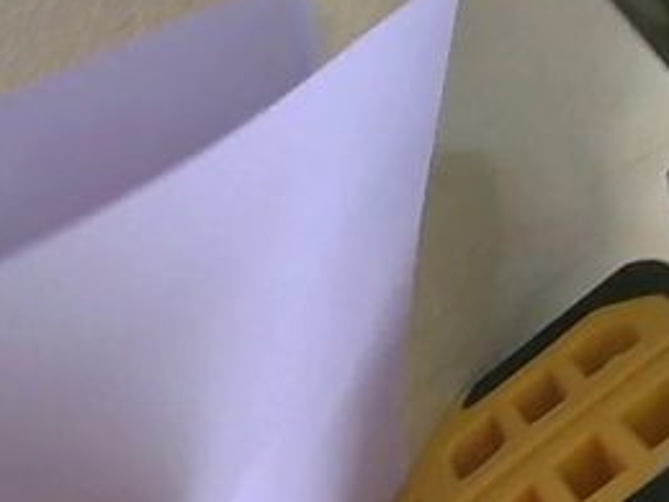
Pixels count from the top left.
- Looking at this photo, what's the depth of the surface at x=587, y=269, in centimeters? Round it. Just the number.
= 20
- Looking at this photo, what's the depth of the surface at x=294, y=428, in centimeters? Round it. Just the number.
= 13
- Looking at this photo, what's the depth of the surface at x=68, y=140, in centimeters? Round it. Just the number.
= 10
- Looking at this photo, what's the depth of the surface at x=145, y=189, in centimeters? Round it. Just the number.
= 10
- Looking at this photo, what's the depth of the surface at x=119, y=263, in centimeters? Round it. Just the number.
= 10
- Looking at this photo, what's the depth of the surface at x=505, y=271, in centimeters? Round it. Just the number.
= 18
